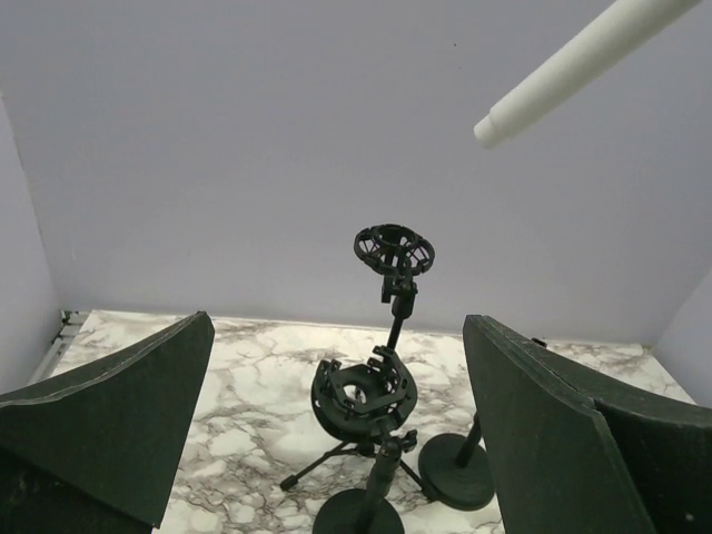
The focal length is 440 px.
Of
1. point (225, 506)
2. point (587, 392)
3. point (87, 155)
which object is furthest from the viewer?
point (87, 155)

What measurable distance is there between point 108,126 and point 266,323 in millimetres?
393

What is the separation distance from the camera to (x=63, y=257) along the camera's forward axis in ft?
2.261

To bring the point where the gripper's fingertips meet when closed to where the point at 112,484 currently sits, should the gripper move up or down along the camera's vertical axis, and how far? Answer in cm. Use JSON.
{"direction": "down", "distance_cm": 2.6}

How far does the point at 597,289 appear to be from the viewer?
0.850 meters

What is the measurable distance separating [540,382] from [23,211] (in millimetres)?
740

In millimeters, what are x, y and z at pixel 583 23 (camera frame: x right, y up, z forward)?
(301, 334, 578)

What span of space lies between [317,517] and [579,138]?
652mm

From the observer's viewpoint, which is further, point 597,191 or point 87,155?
point 597,191

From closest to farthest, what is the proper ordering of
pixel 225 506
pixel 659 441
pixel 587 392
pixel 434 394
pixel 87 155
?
pixel 659 441 → pixel 587 392 → pixel 225 506 → pixel 87 155 → pixel 434 394

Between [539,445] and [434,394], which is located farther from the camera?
[434,394]

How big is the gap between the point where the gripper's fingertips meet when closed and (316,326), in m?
0.666

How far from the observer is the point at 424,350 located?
0.803 m

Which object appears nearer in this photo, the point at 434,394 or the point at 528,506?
the point at 528,506

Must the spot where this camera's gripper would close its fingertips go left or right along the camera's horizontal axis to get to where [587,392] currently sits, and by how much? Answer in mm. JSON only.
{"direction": "right", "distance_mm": 49}

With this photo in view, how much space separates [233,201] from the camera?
672 mm

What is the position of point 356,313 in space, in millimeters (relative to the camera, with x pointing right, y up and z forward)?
(-5, -76, 819)

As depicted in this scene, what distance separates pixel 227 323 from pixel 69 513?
71.7cm

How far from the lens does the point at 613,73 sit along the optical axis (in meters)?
0.618

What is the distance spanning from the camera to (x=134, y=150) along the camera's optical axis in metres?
0.612

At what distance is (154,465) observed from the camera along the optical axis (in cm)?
10.8

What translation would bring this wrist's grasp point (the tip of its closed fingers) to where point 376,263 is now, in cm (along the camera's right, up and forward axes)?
(2.5, 2.9, 32.5)

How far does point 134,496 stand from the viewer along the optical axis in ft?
0.323

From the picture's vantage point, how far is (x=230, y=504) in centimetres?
51.2

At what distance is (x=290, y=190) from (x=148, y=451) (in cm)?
59.3

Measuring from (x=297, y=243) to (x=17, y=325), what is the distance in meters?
0.418

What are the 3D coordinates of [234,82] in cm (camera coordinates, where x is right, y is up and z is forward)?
(-16.7, 25.3, 57.7)
